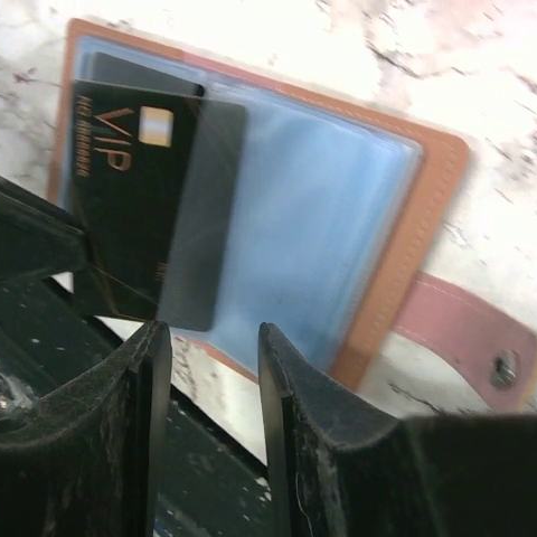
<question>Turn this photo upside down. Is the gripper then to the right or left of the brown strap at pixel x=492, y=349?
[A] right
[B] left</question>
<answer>A</answer>
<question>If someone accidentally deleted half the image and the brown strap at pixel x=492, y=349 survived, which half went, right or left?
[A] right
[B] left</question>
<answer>B</answer>
